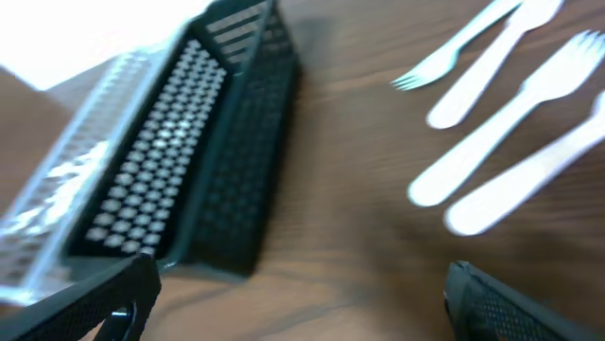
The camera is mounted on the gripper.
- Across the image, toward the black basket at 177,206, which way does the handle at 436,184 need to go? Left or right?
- Left
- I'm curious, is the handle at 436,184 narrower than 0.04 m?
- Yes
